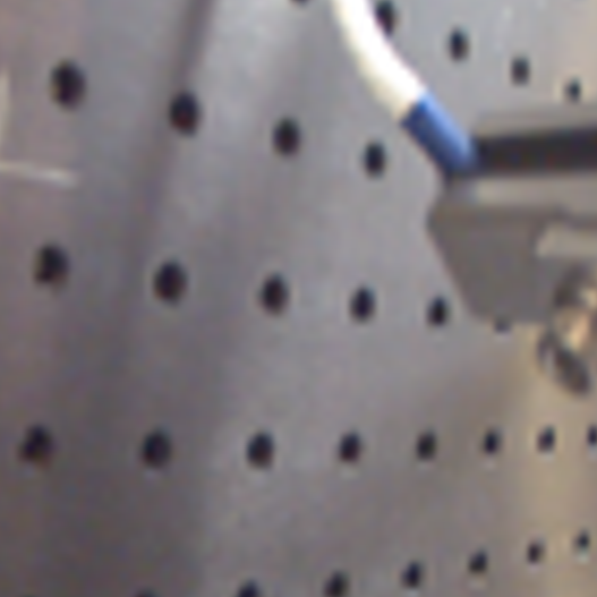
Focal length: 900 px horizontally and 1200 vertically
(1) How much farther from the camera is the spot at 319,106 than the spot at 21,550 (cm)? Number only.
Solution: 3.5
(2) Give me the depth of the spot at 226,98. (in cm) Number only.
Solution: 17.9
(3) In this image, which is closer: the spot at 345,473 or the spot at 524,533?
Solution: spot at 345,473
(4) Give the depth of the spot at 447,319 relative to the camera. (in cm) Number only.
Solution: 22.5
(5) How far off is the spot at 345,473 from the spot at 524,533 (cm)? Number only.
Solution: 7.2
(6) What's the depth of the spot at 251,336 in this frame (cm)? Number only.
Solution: 18.7
